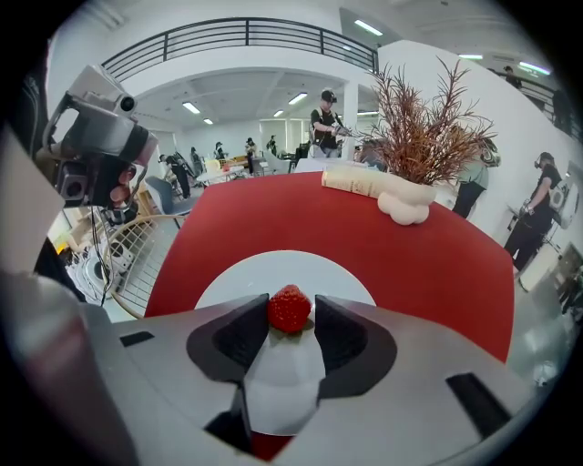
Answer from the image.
Operator: camera to the white plate at [274, 268] distance pls
[a] 13.8cm
[b] 8.5cm
Robot: a
Operator: camera to the strawberry at [289, 308] distance pls
[a] 3.4cm
[b] 5.9cm
[c] 10.1cm
Robot: c
Operator: camera to pixel [346, 106] distance pls
[a] 450.6cm
[b] 231.1cm
[c] 118.5cm
[d] 878.7cm
Robot: b
